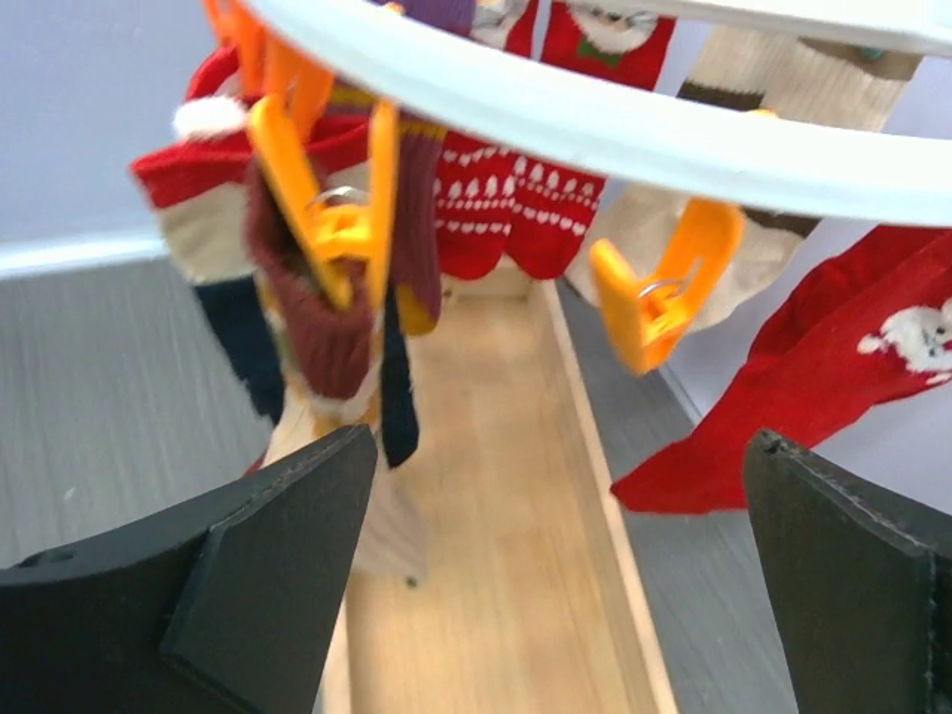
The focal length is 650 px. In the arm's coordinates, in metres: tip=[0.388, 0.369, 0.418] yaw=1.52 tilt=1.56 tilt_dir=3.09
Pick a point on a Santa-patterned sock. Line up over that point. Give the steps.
Santa-patterned sock: at (606, 43)
Going straight down, the gripper lands: below the image
Error right in the image ~ 0.046 m
Error up in the image ~ 0.332 m
Image right, in the arm's axes = (cos(yaw), sin(yaw)) = (cos(1.52), sin(1.52)) = (0.051, 0.999)
Image up, in the arm's axes = (-sin(yaw), cos(yaw)) = (-0.999, 0.051)
Move = error right * image right + error up * image up = 0.046 * (0.051, 0.999) + 0.332 * (-0.999, 0.051) = (-0.329, 0.063) m
Target = tip + move = (0.388, 0.369) + (-0.329, 0.063) = (0.059, 0.432) m
Distance to move = sqrt((-0.329)**2 + 0.063**2) = 0.335 m
Lined up before the move (within 0.02 m)? 0.335 >= 0.02, so no
